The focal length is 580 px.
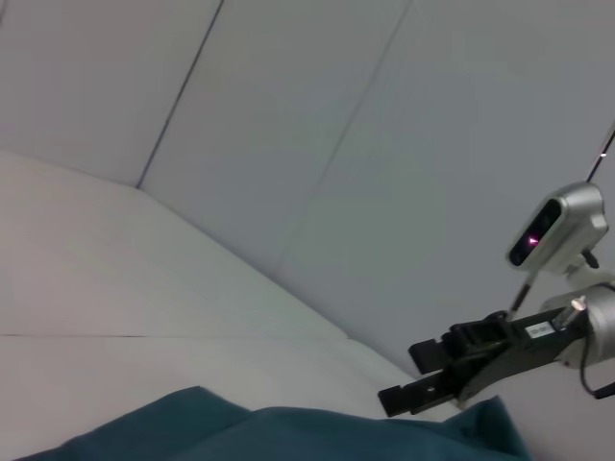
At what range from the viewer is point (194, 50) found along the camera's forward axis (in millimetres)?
1167

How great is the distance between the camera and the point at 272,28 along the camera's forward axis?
110.6 centimetres

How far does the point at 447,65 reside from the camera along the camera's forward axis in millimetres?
937

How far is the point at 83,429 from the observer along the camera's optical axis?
37.6cm

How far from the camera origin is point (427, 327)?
89.1 centimetres

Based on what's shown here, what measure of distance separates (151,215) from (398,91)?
0.48 metres

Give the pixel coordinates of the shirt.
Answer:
(289, 433)

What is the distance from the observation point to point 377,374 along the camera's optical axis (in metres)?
0.81

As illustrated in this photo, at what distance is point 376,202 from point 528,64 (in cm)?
30.4

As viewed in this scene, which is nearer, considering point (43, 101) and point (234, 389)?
point (234, 389)

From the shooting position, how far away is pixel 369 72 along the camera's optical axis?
1.00 m

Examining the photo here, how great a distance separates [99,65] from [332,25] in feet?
1.36

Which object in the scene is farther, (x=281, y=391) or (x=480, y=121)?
(x=480, y=121)

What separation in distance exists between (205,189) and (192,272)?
1.090 feet

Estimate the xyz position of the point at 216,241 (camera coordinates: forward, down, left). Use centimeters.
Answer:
(110.6, 1.2, 16.0)

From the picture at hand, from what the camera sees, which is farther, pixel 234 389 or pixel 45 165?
pixel 45 165

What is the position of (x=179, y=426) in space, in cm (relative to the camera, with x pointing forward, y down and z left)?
(42.3, 13.8, 8.8)

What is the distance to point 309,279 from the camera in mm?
1001
